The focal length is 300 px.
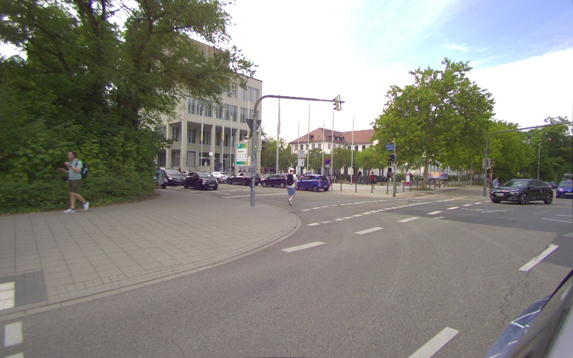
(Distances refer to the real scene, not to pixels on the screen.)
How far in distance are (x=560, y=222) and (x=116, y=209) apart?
49.0 feet

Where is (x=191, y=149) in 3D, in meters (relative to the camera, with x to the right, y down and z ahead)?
(-16.86, -4.66, 54.68)

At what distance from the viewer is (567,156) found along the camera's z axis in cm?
7296

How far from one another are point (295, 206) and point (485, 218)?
7466 millimetres

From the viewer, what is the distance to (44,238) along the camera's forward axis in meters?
5.99

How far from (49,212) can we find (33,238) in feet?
10.6

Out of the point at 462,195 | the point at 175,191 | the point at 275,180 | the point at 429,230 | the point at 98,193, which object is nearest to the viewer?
the point at 429,230

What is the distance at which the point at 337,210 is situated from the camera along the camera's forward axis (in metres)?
12.5

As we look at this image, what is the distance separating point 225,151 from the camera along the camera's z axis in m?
60.2

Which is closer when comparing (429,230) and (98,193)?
(429,230)

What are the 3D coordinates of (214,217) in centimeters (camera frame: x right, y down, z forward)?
(-221, 132, 964)

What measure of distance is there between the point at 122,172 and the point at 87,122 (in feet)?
11.1

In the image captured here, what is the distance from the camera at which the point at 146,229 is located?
733 centimetres

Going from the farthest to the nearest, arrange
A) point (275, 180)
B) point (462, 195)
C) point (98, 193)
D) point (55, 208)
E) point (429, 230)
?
point (275, 180) > point (462, 195) > point (98, 193) > point (55, 208) > point (429, 230)

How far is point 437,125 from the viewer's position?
26.0 meters

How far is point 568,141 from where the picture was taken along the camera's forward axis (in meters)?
70.2

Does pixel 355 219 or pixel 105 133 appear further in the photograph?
pixel 105 133

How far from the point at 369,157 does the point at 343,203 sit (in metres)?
33.1

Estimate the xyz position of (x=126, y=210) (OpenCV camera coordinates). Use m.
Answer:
(-5.18, 1.13, 9.85)

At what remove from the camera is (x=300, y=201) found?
1621 centimetres

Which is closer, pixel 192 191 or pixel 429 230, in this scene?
pixel 429 230

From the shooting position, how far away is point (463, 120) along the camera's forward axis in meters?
24.6

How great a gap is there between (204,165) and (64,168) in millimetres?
45117
